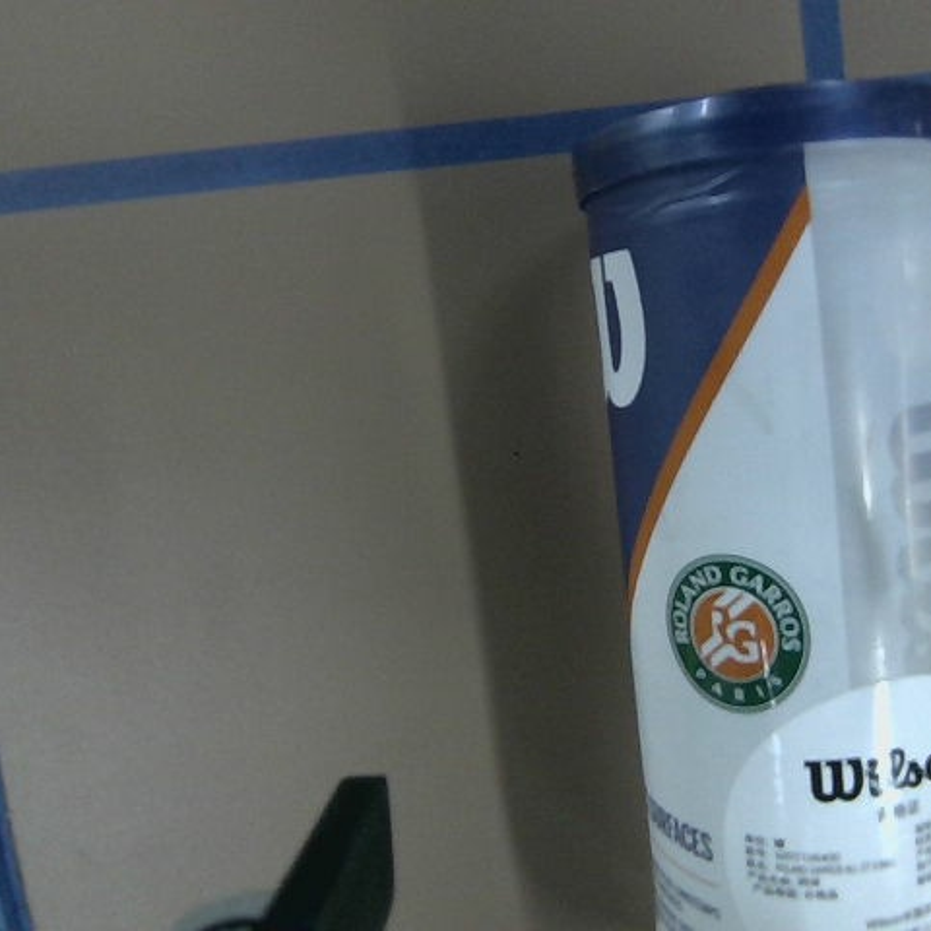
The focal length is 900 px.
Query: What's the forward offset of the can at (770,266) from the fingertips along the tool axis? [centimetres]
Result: Approx. 0.9 centimetres.
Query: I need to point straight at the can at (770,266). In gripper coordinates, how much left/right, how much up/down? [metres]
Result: The in-plane displacement from the gripper axis to the can at (770,266) amounts to 0.020 metres to the right and 0.093 metres up.
